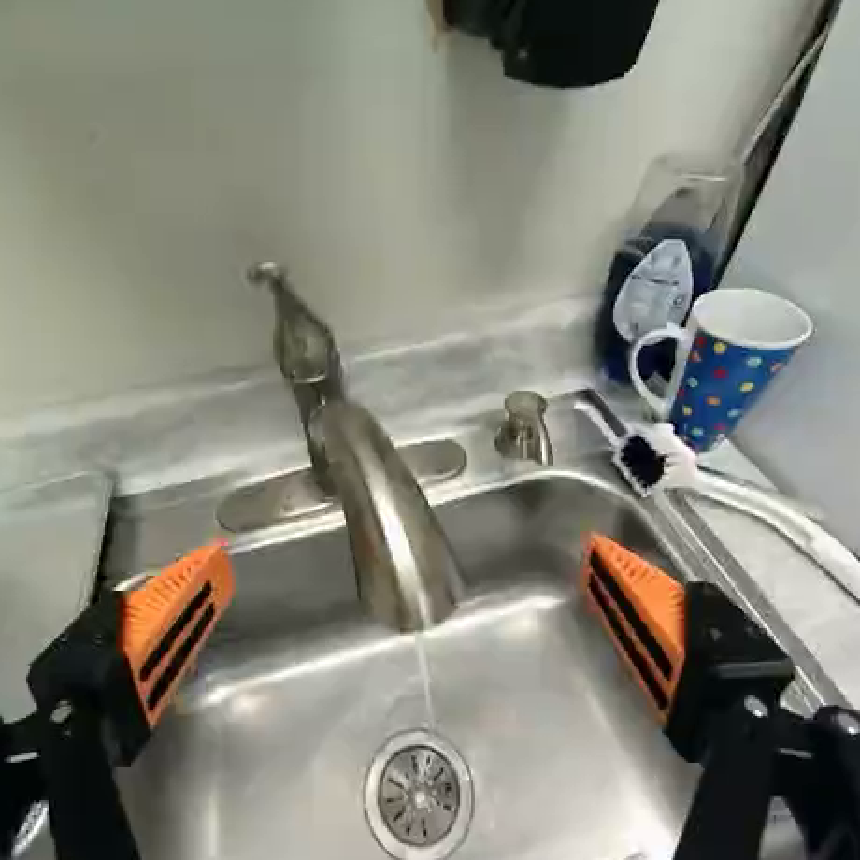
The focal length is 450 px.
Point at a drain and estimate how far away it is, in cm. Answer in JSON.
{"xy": [421, 795], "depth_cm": 46.8}
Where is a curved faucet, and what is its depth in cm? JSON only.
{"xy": [395, 520], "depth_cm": 20.8}
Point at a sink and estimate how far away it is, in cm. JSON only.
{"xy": [245, 780], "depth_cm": 48.0}
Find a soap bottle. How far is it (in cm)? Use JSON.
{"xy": [655, 279], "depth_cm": 41.5}
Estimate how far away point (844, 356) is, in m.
0.355
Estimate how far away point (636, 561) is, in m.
0.152
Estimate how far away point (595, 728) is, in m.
0.486
